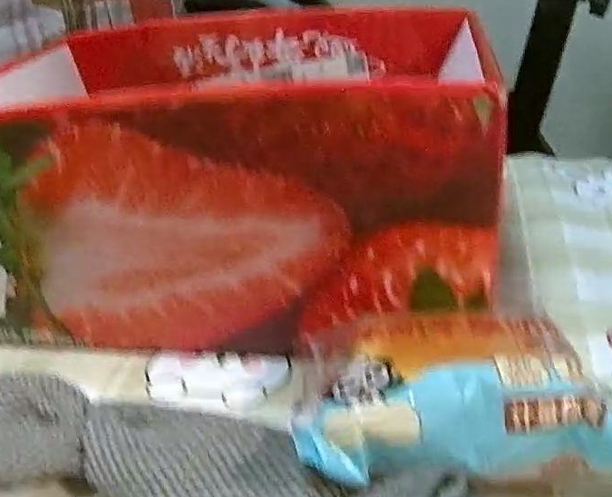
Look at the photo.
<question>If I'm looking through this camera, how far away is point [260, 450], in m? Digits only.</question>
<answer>0.230</answer>
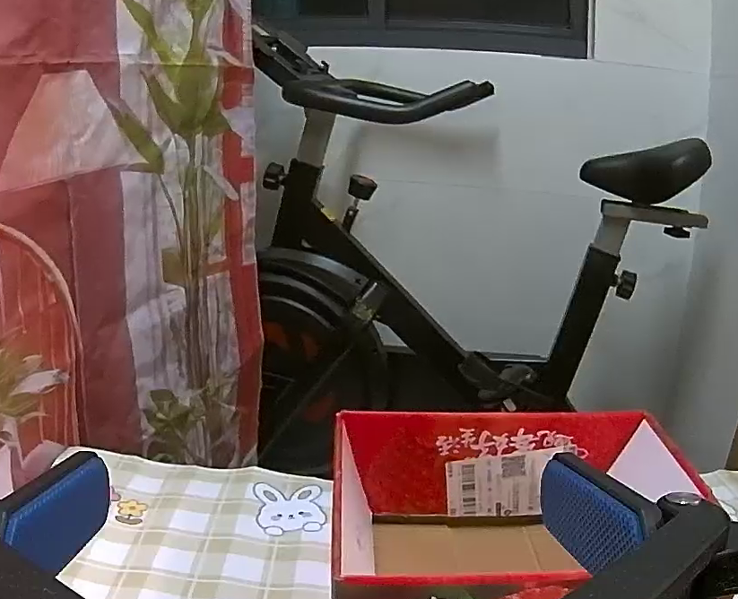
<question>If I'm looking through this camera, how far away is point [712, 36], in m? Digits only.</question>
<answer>1.224</answer>
